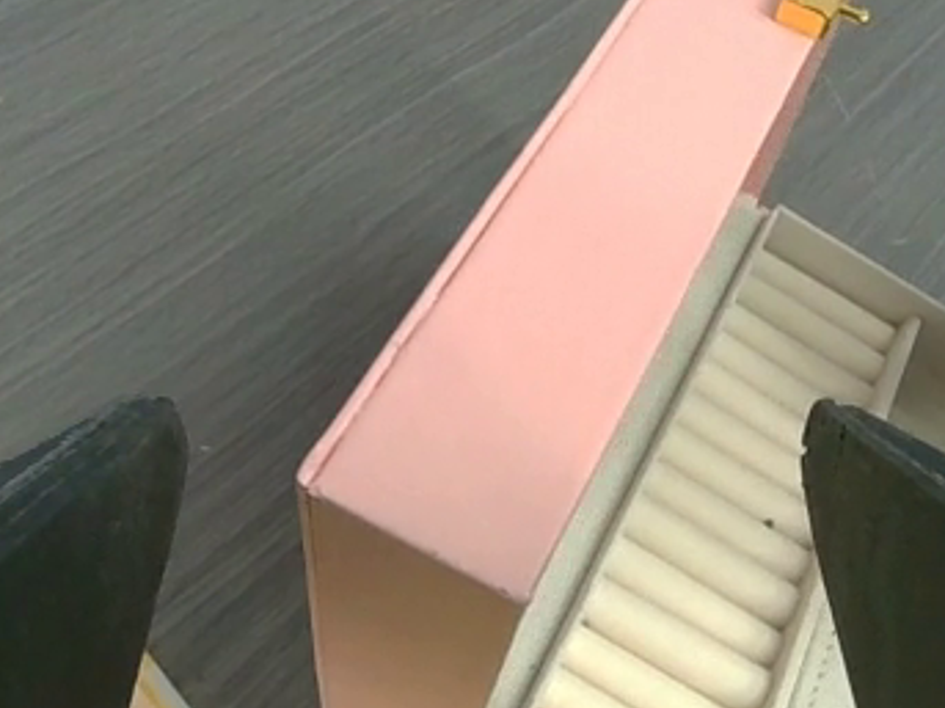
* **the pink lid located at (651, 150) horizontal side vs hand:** Right.
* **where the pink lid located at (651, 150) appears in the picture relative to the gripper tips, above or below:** Above.
